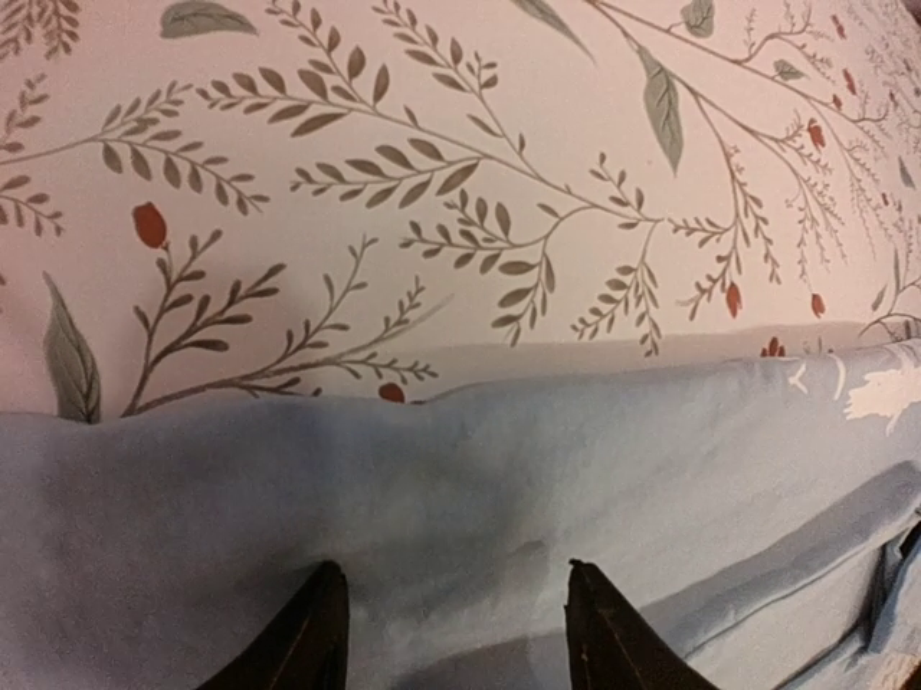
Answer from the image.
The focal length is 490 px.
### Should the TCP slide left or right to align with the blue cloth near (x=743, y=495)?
right

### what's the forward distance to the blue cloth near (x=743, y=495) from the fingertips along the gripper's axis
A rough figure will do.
~4 centimeters

